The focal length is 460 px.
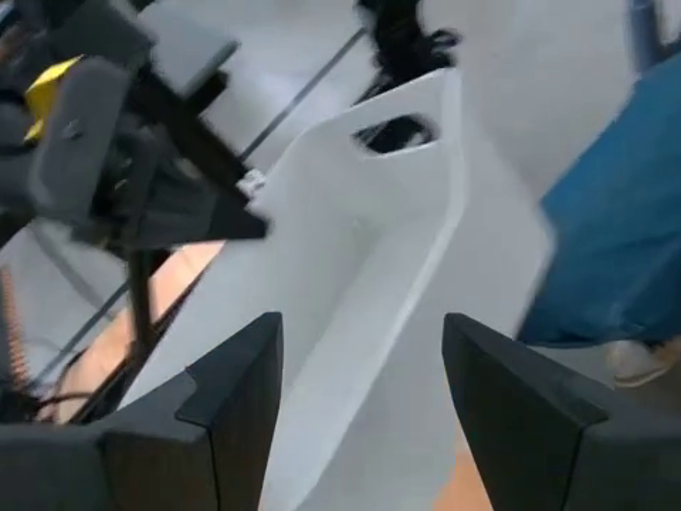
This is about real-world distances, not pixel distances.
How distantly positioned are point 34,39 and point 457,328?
13.79 inches

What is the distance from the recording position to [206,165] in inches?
16.20

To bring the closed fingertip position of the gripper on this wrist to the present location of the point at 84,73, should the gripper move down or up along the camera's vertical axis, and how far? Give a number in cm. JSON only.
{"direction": "up", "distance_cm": 8.3}

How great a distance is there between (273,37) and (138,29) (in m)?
2.369

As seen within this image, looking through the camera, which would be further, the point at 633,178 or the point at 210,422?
the point at 633,178

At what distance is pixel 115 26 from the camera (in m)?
0.329

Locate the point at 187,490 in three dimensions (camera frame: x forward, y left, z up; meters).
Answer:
(0.051, 0.017, -0.027)

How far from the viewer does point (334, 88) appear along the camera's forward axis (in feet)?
6.379

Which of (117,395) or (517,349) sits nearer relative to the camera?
(517,349)

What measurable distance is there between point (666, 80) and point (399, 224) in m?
0.415

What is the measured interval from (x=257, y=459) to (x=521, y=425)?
0.149ft

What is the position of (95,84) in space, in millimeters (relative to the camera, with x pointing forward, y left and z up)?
(155, 85, 59)

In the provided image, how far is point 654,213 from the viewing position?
46.7 centimetres

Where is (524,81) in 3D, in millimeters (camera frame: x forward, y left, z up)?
(1516, -596, 565)

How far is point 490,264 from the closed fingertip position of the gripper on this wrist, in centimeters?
8.4

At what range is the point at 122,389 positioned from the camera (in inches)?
19.20

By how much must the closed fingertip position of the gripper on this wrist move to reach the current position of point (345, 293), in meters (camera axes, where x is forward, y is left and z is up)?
(0.177, 0.003, -0.003)

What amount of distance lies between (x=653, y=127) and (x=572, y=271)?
0.165 metres

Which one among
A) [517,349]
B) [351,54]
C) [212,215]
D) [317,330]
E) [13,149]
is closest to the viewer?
[517,349]

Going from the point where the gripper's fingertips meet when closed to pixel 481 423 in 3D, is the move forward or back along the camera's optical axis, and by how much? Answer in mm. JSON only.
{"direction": "back", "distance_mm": 23}

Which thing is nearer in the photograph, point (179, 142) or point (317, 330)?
point (317, 330)

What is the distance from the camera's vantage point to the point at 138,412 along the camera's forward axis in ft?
0.203

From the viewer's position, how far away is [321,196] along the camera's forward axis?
28.1cm

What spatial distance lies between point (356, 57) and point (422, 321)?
6.701 ft

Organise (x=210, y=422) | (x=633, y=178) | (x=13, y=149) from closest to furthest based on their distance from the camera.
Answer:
(x=210, y=422) < (x=13, y=149) < (x=633, y=178)

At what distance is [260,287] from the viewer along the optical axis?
260 millimetres

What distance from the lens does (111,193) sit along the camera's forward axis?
20.1 centimetres
